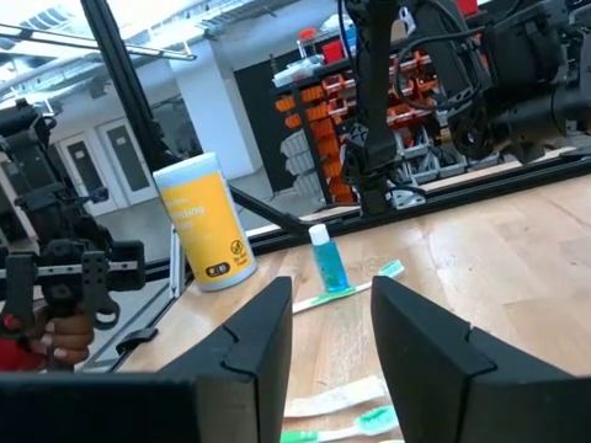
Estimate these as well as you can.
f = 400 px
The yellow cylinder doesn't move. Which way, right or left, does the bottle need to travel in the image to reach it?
left

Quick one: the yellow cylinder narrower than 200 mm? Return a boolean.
true

